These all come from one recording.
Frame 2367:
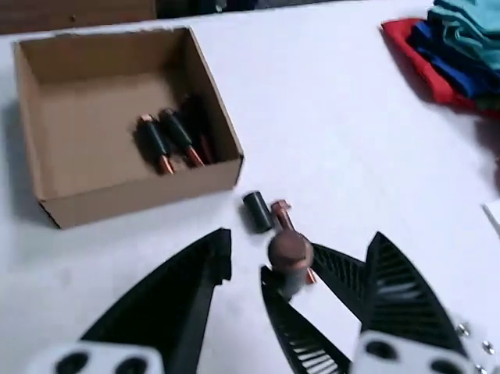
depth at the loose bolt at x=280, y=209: 30 centimeters.
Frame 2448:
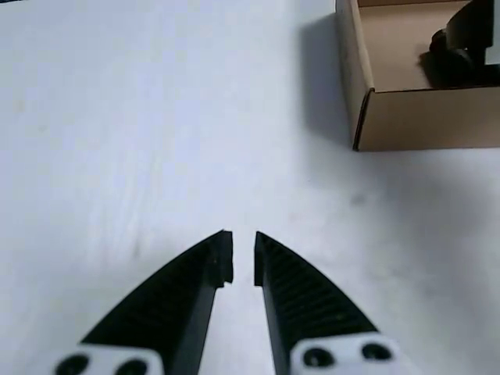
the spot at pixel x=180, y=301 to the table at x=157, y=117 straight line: 18 centimeters.
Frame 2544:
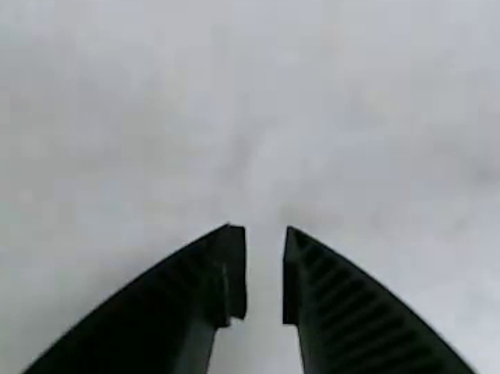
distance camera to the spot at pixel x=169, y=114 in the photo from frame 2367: 32 centimeters.
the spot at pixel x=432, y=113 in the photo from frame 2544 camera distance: 16 centimeters.
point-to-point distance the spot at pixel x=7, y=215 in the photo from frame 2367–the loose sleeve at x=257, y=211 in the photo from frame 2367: 20 centimeters.
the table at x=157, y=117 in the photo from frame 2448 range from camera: 25 centimeters.
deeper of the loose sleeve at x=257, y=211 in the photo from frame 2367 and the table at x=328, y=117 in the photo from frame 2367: The table.
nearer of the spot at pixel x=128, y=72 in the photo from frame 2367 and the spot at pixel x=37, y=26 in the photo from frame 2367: The spot at pixel x=128, y=72 in the photo from frame 2367.
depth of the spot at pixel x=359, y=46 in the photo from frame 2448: 19 centimeters.
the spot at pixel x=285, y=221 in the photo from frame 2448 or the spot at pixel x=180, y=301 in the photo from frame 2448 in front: The spot at pixel x=180, y=301 in the photo from frame 2448.
